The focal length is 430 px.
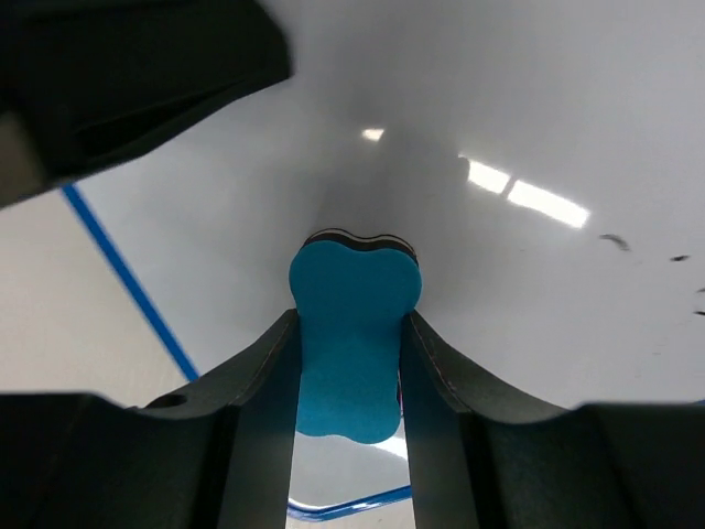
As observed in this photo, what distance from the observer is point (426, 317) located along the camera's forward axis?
154 millimetres

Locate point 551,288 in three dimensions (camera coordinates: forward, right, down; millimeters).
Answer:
(145, 67, 6)

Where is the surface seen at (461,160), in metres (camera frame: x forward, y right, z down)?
(0.135, 0.034, -0.035)

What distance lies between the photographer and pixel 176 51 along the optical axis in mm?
94

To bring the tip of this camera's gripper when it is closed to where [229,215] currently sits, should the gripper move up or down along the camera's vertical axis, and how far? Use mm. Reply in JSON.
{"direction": "up", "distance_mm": 37}

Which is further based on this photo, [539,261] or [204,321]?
[204,321]

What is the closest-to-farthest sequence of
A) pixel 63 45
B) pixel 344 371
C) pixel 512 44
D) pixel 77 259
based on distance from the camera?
pixel 63 45 → pixel 512 44 → pixel 344 371 → pixel 77 259

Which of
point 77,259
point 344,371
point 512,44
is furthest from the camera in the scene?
point 77,259

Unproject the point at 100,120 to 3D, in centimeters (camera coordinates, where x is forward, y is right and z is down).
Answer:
(7.9, -4.7, -2.8)

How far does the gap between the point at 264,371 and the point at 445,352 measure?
0.141 ft

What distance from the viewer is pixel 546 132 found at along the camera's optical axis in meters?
0.13

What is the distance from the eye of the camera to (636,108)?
0.12 metres

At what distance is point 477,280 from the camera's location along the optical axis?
147 millimetres

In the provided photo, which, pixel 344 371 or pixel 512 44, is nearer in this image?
pixel 512 44

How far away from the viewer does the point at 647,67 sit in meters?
0.12

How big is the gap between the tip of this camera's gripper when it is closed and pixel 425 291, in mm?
28

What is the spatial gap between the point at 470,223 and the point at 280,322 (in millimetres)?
69

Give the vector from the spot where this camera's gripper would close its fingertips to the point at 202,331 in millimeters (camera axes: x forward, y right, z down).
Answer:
(18, -58, 6)

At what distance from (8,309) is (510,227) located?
0.20 m

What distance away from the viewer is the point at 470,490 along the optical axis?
0.06 m

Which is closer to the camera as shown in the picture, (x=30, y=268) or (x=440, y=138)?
(x=440, y=138)

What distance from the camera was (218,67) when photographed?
106 millimetres

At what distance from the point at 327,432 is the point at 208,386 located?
7.8 cm

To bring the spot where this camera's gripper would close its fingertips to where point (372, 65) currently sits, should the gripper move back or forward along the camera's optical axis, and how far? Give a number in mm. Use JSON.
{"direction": "back", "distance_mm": 19}

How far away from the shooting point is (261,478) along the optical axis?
0.08 meters

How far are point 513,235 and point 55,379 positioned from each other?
7.77 inches
